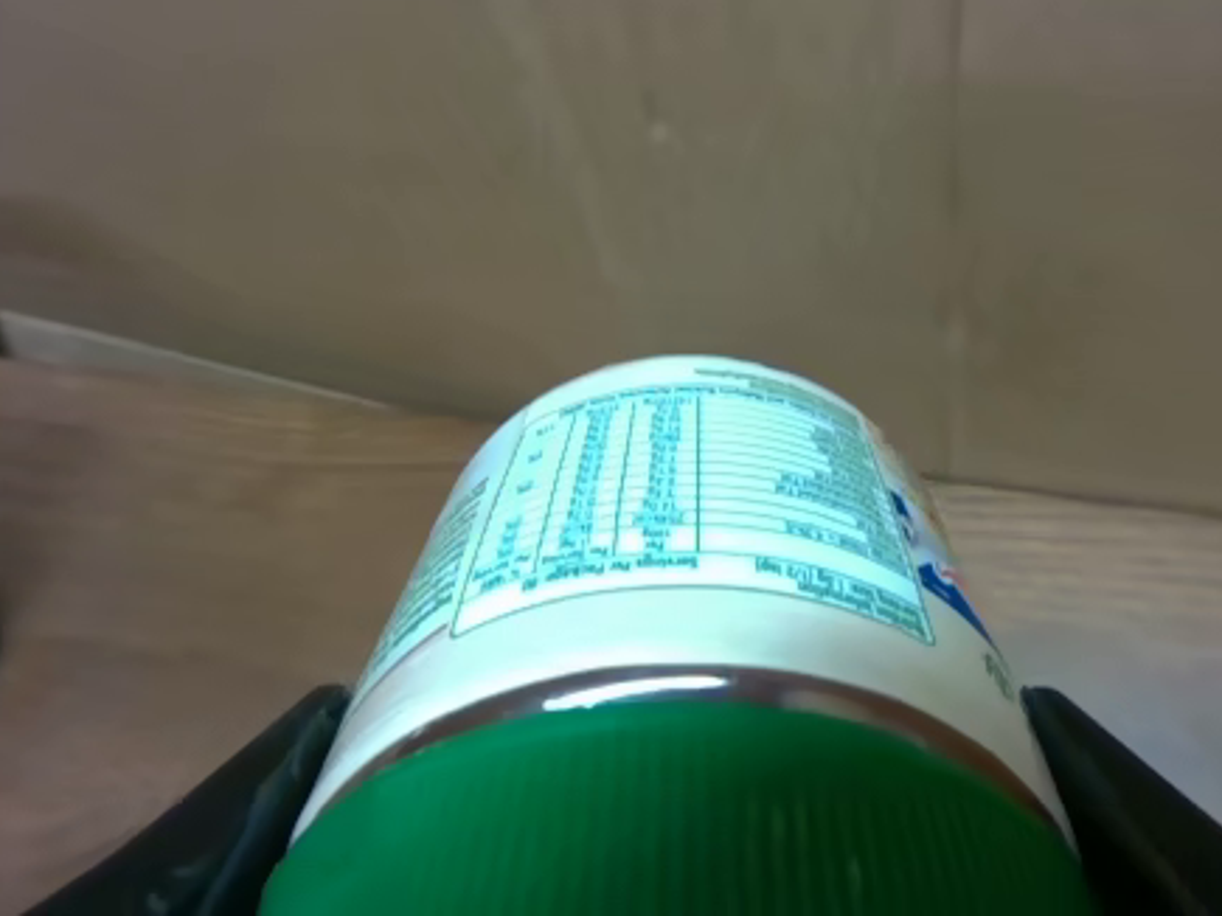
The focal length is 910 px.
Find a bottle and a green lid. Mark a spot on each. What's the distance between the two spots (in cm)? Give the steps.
Bottle: at (686, 720), depth ~ 6.2 cm
Green lid: at (650, 805), depth ~ 5.7 cm
Gap across the image ~ 0.4 cm
Depth gap = 6.2 - 5.7 = 0.5 cm
Straight-line distance = sqrt(gap across the image**2 + depth gap**2) = sqrt(0.4**2 + 0.5**2) = 0.6 cm
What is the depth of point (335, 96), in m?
0.349
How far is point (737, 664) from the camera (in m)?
0.066
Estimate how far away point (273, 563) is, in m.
0.522
